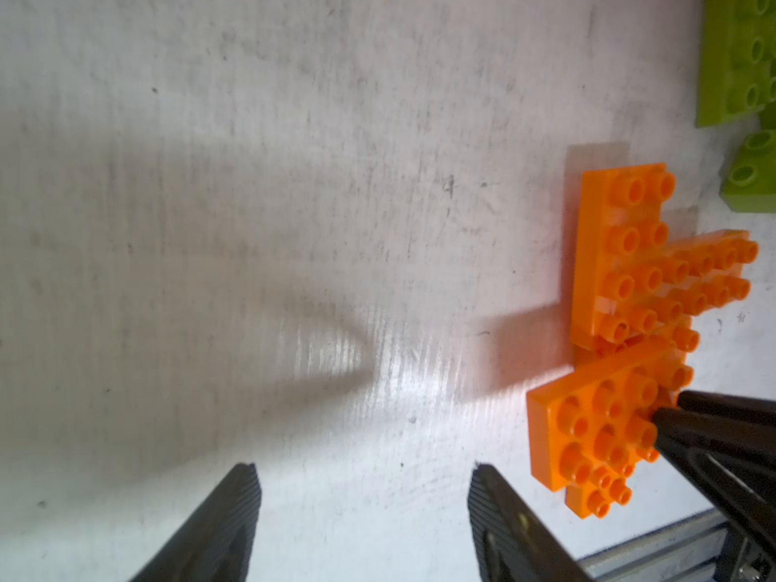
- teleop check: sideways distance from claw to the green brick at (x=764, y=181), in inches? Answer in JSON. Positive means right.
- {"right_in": 7.2}
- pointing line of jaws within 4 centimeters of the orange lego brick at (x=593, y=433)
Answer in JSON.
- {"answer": false}
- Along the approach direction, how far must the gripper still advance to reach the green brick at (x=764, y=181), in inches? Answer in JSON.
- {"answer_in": 3.8}
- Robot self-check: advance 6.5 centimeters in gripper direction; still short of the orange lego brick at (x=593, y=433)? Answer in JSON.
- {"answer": false}
